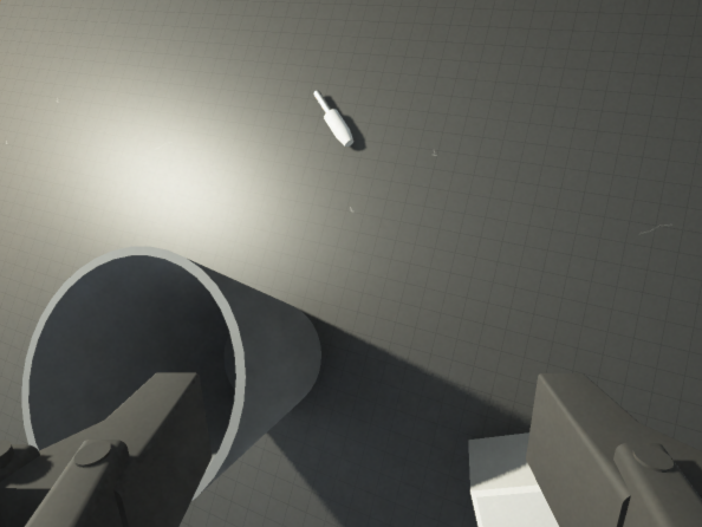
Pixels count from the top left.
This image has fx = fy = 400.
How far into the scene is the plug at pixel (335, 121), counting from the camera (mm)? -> 220 millimeters
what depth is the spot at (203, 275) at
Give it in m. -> 0.123 meters
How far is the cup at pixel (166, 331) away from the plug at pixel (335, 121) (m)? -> 0.139 meters
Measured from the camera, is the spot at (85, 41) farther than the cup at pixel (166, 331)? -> Yep
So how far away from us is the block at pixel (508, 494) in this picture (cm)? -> 12.5 centimeters
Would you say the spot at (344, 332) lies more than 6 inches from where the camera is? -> Yep
